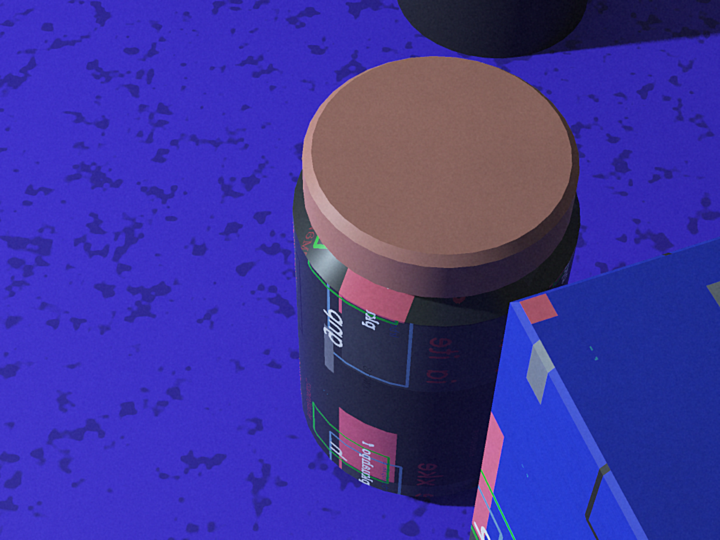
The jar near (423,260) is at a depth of 29cm.
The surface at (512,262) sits 29cm from the camera.
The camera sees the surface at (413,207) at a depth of 30cm.
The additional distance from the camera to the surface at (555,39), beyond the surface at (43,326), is 7cm.
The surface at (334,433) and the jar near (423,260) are 9cm apart.
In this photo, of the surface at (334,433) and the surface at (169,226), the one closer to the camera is the surface at (334,433).
